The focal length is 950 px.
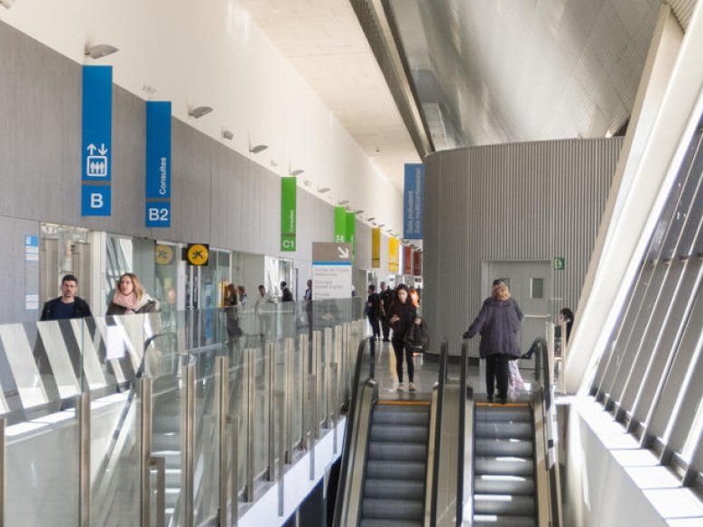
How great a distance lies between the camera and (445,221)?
24381 millimetres

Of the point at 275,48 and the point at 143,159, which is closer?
the point at 143,159

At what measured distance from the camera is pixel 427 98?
50107mm

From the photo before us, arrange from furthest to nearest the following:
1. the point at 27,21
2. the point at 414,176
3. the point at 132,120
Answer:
the point at 414,176 > the point at 132,120 > the point at 27,21

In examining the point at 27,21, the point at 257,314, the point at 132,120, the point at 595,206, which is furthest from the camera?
the point at 595,206

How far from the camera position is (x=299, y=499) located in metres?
11.1

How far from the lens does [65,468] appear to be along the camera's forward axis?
449cm

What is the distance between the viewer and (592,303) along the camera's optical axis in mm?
13379

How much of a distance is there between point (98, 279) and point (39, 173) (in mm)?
2866

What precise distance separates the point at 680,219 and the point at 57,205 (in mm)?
8683

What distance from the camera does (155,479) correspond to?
237 inches

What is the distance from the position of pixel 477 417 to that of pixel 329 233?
24637 millimetres

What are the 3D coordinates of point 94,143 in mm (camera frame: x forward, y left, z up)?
(14223, 3804, 1771)

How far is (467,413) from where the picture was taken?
12.8m

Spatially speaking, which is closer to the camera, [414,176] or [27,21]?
[27,21]

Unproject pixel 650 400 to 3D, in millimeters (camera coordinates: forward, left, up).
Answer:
(8211, -2601, -1190)

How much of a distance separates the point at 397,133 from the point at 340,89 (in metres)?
9.61

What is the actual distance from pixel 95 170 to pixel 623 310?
7.90m

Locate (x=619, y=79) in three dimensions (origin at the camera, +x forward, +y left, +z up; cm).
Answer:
(1654, -470, 322)

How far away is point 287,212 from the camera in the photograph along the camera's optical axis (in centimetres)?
2864

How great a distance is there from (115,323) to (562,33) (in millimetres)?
13164

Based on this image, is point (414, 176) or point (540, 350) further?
point (414, 176)

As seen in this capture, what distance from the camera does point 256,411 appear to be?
8.97m
